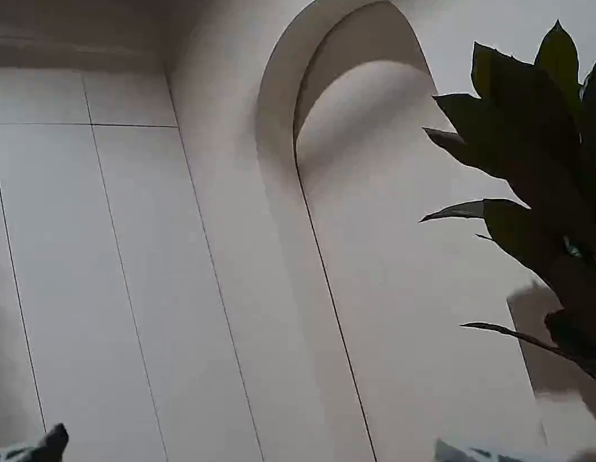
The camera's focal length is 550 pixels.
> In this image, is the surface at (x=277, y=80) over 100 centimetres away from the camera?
Yes.
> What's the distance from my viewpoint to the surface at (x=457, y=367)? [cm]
165.2 centimetres from the camera.
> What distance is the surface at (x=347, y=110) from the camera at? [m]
Its depth is about 1.979 metres.
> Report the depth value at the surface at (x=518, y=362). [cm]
Its depth is about 149.1 centimetres.
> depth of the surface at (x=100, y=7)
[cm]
248.8 centimetres or so.
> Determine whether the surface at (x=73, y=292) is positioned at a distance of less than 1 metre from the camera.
No.
